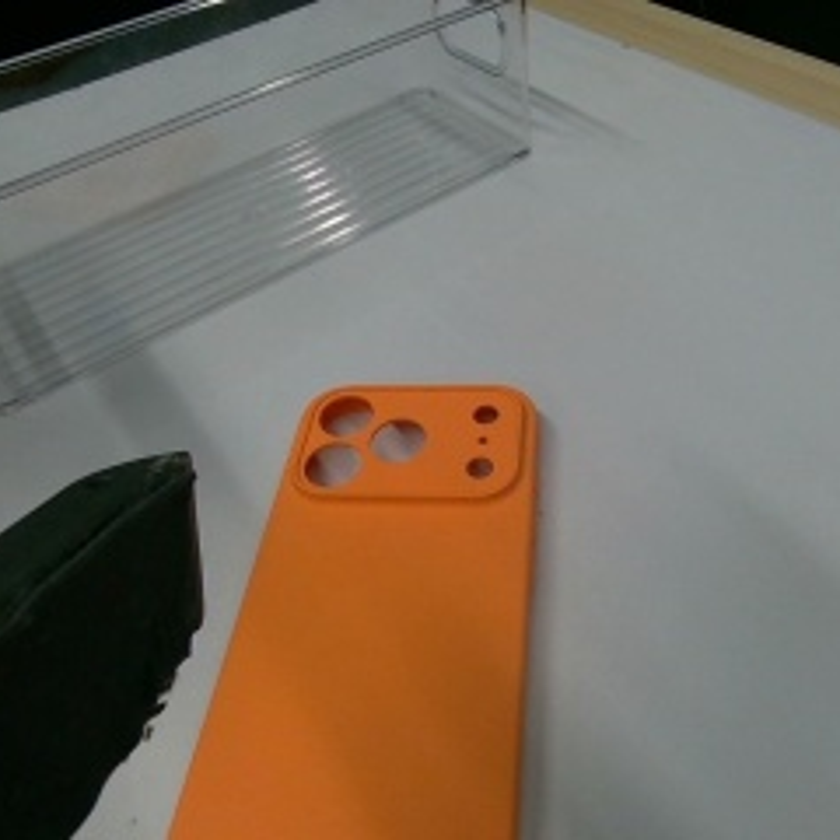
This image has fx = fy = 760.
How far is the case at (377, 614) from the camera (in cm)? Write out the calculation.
Actual size: about 7.6 cm
Opposite edges: (241, 607), (531, 623)
Size in the image = sqrt((531 - 241)^2 + (623 - 607)^2) = 290 px
Depth = focal length * actual size / size in the image = 760 * 7.6 / 290 = 19.9 cm
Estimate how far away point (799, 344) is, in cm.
26.0
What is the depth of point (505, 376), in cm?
26.2
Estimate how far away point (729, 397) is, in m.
0.247
